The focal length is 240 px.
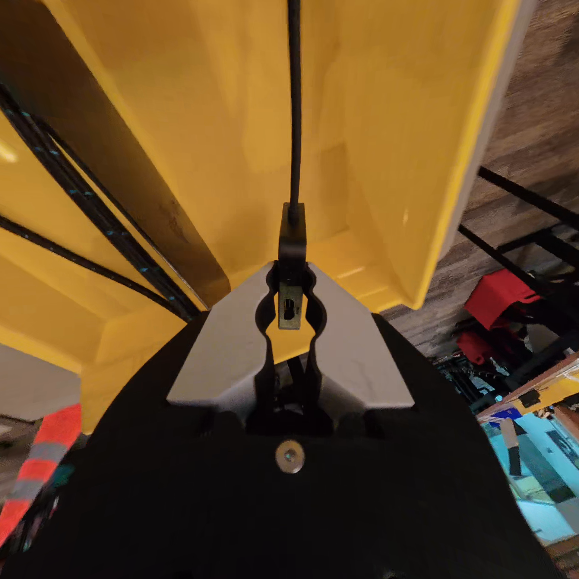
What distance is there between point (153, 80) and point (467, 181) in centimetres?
27.8

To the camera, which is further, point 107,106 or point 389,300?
point 389,300

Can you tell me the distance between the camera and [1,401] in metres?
0.289

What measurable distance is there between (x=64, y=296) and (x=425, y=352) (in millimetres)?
3243

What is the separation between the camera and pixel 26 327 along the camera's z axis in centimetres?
17.5

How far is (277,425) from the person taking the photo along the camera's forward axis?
90.3cm

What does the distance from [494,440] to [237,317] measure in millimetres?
6529

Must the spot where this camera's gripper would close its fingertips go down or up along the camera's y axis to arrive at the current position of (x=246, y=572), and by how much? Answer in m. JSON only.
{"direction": "down", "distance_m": 0.057}

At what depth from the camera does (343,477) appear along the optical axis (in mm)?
47

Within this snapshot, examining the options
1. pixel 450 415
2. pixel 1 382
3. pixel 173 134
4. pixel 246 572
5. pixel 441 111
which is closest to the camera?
pixel 246 572

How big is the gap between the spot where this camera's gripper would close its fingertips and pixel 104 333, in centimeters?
20.7

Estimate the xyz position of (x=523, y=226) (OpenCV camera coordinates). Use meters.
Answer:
(1.493, -0.402, 1.551)

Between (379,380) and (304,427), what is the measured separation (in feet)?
4.034

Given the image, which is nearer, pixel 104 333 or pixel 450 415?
pixel 450 415

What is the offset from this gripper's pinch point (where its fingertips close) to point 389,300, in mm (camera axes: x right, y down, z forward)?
(79, 24, 42)

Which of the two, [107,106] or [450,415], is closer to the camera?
[450,415]

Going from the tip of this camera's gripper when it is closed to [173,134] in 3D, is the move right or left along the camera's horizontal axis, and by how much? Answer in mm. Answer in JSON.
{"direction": "left", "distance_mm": 73}

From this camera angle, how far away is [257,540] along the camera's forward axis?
39 millimetres

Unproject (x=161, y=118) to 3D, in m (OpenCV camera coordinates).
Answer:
(-0.076, -0.102, 0.144)

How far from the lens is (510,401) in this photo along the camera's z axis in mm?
2041

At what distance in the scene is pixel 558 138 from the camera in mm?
1124

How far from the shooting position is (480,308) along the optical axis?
6.478 feet

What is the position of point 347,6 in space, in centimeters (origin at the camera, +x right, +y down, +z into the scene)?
(3.0, -14.5, 12.4)

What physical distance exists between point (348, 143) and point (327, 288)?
13.2 cm

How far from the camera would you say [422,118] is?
0.364 ft

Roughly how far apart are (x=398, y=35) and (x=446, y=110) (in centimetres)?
3.9

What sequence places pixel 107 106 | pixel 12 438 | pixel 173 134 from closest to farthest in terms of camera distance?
1. pixel 107 106
2. pixel 173 134
3. pixel 12 438
